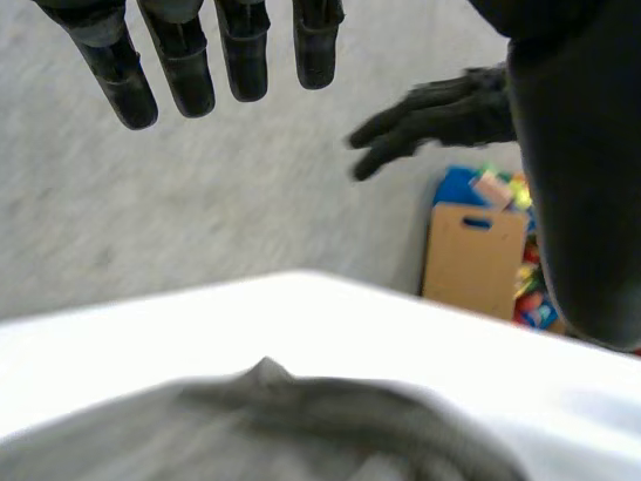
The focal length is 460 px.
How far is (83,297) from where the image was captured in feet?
2.231

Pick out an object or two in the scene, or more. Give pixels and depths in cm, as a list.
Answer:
- cardboard box [472,255]: 142.7 cm

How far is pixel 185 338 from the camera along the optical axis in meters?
0.613

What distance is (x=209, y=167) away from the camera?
809mm

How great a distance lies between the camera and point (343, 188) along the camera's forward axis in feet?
3.648

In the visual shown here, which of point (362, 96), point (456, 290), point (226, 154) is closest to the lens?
point (226, 154)

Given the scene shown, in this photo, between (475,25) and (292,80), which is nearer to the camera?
(292,80)

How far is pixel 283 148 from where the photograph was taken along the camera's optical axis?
3.070 feet

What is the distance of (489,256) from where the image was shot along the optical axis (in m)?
1.409

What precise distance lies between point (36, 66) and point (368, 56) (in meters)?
0.724

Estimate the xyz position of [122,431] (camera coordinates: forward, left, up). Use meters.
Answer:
(0.368, 0.158, -0.152)

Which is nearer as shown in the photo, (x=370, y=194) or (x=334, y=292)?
(x=334, y=292)

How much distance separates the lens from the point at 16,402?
16.49 inches

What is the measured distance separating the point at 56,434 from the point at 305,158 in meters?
0.727

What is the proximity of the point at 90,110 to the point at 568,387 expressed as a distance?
718mm

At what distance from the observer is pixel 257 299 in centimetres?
79.4

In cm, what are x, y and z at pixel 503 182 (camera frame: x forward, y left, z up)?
(144.8, -58.2, 18.5)

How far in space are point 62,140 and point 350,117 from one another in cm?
63.8
